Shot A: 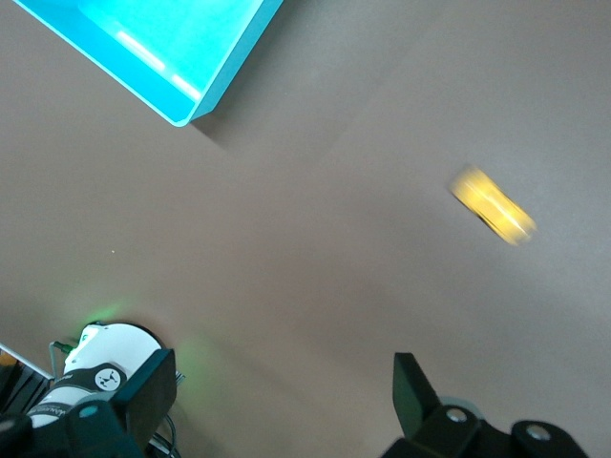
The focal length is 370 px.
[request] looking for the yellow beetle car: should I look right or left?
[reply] right
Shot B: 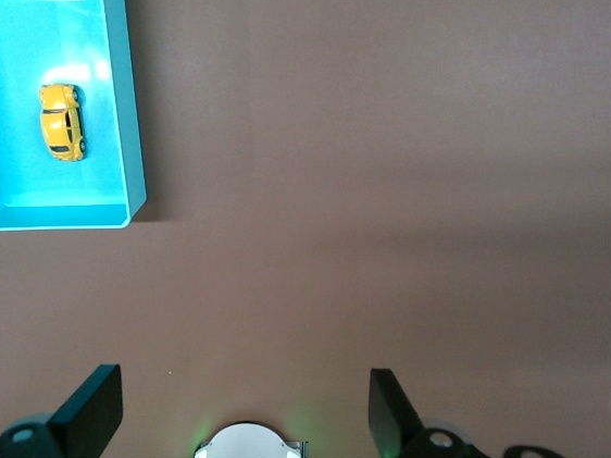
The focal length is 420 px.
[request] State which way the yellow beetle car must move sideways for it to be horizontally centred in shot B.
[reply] right
